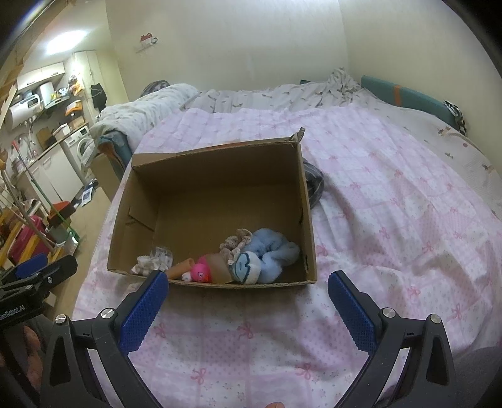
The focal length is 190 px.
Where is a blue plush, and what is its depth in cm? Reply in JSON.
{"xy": [276, 252], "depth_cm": 25.6}
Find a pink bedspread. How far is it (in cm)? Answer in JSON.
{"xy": [396, 220], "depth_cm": 27.9}
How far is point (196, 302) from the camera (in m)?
0.26
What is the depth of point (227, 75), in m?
1.31
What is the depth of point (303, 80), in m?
1.34
